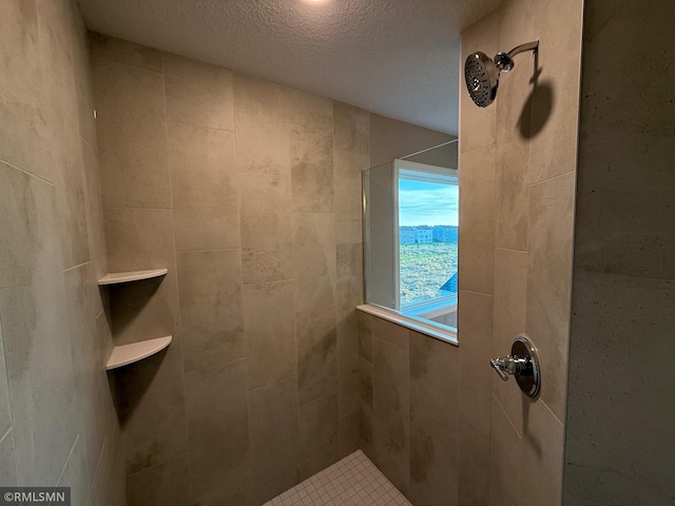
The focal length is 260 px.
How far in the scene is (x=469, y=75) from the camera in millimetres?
841

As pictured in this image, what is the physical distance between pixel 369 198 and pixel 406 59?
0.81 metres

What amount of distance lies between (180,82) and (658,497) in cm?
183

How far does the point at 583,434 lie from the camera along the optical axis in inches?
17.4

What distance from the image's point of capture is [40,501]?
0.48 metres

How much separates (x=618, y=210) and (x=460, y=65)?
3.70 feet

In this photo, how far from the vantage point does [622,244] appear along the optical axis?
0.38 meters

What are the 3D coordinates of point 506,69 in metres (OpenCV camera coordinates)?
(0.52, -0.56, 0.79)

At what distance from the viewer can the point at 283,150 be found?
1479 millimetres

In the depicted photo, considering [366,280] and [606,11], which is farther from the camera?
[366,280]

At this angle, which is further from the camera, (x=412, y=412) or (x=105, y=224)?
(x=412, y=412)

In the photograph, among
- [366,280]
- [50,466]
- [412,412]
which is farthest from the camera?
[366,280]

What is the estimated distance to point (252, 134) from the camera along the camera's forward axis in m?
1.38

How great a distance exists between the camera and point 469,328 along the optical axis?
1.13 metres

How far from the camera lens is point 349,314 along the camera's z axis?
5.89 ft

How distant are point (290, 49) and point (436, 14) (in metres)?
0.62

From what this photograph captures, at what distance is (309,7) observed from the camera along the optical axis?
97 centimetres

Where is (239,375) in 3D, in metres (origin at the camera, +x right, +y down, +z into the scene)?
(-0.53, 0.67, 1.42)

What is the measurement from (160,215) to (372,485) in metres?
1.98

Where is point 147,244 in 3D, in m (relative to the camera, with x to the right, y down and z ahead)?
(-0.85, -0.04, 1.16)

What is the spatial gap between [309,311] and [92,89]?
1432 mm

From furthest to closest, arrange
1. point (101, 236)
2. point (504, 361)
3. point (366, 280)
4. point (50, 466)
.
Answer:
point (366, 280)
point (101, 236)
point (504, 361)
point (50, 466)

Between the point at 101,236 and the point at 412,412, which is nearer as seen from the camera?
the point at 101,236
